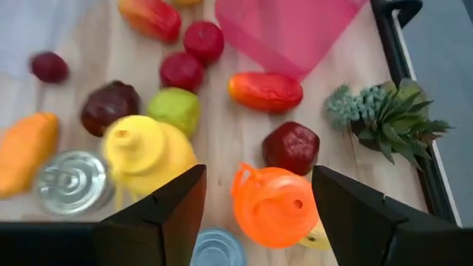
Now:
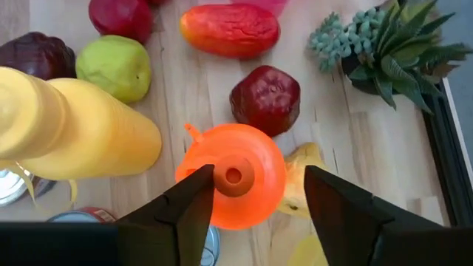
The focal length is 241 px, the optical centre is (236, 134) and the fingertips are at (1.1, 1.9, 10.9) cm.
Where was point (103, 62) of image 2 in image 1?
[169, 108]
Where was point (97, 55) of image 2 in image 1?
[166, 102]
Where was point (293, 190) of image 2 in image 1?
[314, 222]
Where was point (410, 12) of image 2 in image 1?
[404, 93]
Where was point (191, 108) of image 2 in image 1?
[227, 148]
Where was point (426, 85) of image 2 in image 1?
[417, 148]
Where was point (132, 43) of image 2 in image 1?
[191, 95]
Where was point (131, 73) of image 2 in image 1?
[188, 117]
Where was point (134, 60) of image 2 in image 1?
[191, 108]
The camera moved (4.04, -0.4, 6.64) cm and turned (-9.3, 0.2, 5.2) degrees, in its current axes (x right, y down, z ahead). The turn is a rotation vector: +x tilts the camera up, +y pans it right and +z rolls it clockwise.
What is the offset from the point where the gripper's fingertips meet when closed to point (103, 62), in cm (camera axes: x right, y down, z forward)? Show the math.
Match in image 1: (169, 108)
Lens distortion: small
Without the rotation = (169, 108) rotated by (9.3, -0.2, -5.2) degrees = (162, 74)
Parallax in x = 162 − 103 = 59 px
Pixels from centre = 162 − 236 = -74 px
Depth = (focal length × move right − pixels from centre × move ahead) / parallax = (241 × 4.04 − (-74) × 6.64) / 59 = (973.64 − (-491.36)) / 59 = 1465 / 59 = 24.8 cm
Right of the camera ≈ -13.9 cm
Down from the camera ≈ -7.4 cm
Offset = (right, down, depth) − fingertips = (-13.9, -7.4, 24.8) − (1.1, 1.9, 10.9) = (-15.0, -9.3, 13.9) cm
Would closing now pinch that exact spot? no
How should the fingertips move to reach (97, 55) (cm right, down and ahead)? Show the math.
Match in image 1: (166, 102)
Lens distortion: small
Without the rotation = (166, 102) rotated by (9.3, -0.2, -5.2) degrees = (158, 68)
Parallax in x = 158 − 97 = 61 px
Pixels from centre = 158 − 236 = -78 px
Depth = (focal length × move right − pixels from centre × move ahead) / parallax = (241 × 4.04 − (-78) × 6.64) / 61 = (973.64 − (-517.92)) / 61 = 1491.56 / 61 = 24.5 cm
Right of the camera ≈ -14.3 cm
Down from the camera ≈ -8.1 cm
Offset = (right, down, depth) − fingertips = (-14.3, -8.1, 24.5) − (1.1, 1.9, 10.9) = (-15.4, -10.0, 13.6) cm
Would closing now pinch that exact spot? no
